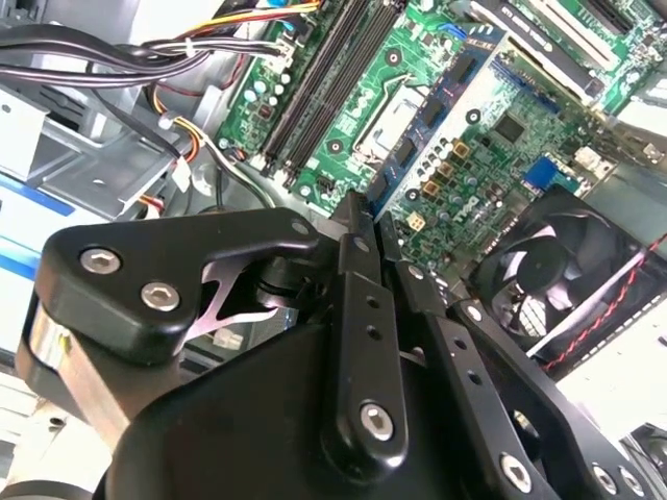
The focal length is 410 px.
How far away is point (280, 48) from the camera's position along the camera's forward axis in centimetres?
25.9

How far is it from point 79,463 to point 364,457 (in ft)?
1.523

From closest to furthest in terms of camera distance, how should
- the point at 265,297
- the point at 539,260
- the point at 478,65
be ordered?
the point at 265,297 → the point at 478,65 → the point at 539,260

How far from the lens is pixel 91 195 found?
189 mm

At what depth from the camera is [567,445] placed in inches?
3.39

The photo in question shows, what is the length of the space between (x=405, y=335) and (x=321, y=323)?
26 millimetres

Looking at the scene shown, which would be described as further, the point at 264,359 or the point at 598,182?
the point at 598,182

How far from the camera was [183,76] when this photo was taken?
303 mm

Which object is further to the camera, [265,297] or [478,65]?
[478,65]

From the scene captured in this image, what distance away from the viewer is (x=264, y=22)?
26.6 centimetres

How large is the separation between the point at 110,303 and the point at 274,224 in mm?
51

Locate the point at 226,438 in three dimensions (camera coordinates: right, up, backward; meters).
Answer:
(-0.016, -0.028, -0.061)

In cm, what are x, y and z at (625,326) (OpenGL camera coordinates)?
(15.2, -4.1, -21.1)

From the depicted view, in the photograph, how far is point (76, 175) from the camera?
7.68 inches

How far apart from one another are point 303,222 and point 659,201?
0.773 ft

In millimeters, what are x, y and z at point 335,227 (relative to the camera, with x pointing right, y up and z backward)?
(1, 6, -137)

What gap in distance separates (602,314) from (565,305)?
0.069 feet

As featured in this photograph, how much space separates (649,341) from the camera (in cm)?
21.0

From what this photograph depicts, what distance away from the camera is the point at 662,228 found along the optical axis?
0.228 m

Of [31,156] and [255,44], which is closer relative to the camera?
[31,156]

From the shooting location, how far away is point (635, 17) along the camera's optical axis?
276mm

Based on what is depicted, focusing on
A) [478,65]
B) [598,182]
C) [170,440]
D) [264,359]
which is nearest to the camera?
[170,440]

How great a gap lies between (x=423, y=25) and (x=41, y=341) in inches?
11.19
